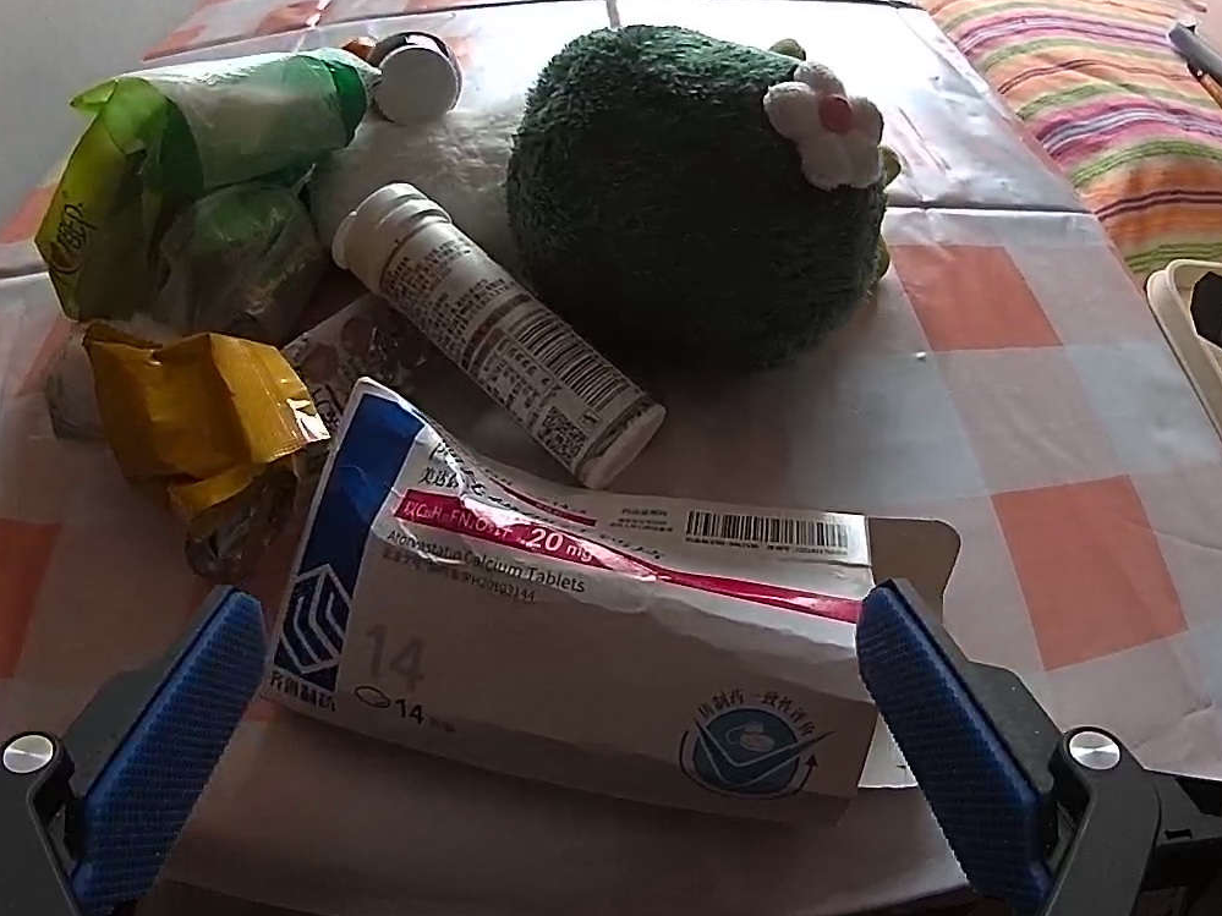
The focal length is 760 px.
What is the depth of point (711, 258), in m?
0.17
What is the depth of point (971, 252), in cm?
26.0
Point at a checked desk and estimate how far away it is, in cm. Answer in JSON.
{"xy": [1017, 367], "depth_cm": 22.1}
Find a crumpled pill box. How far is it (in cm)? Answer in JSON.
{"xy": [579, 636], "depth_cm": 13.1}
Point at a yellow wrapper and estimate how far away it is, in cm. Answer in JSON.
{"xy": [197, 417], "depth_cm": 18.0}
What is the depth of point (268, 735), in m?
0.16
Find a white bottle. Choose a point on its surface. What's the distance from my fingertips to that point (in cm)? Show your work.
Where the fingertips would meet: pixel (555, 587), depth ≈ 13.1 cm
White bottle: pixel (491, 329), depth ≈ 19.4 cm
Forward = object depth - fingertip depth = 19.4 - 13.1 = 6.3 cm
Right of the fingertips ≈ -1.7 cm
Down from the fingertips ≈ -5.1 cm
Straight-line distance = √(forward² + right² + down²) = √(6.3² + (-1.7)² + (-5.1)²) = 8.3 cm
